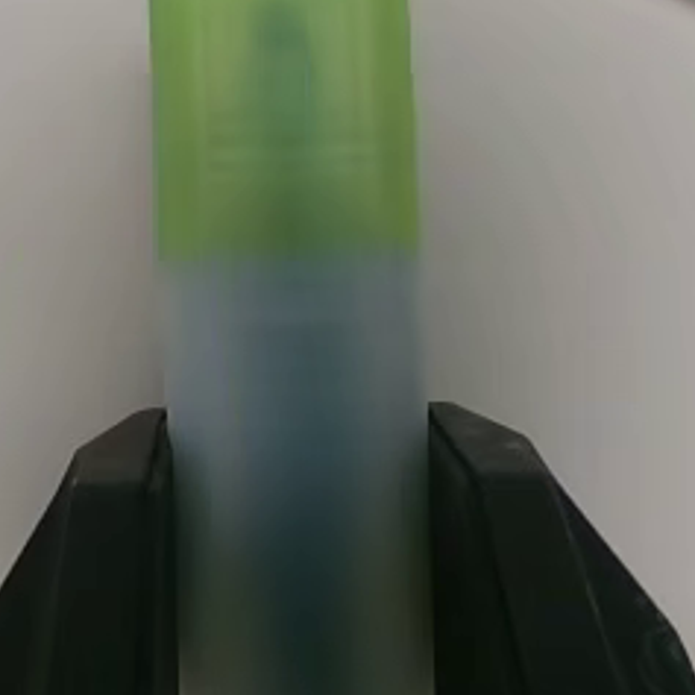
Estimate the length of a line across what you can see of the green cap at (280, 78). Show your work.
True span: about 2.3 cm
Edge pixels: (153, 83), (408, 74)
Apparent span = sqrt((408 - 153)^2 + (83 - 74)^2) = 255 px
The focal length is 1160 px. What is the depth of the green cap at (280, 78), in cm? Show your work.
Depth = focal length * true span / apparent span = 1160 * 2.3 / 255 = 10.5 cm
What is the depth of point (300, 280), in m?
0.104
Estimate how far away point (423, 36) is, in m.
0.156
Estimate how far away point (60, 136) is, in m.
0.165
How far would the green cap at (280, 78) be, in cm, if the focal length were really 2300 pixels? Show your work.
Depth = focal length * true span / apparent span = 2300 * 2.3 / 255 = 20.7 cm
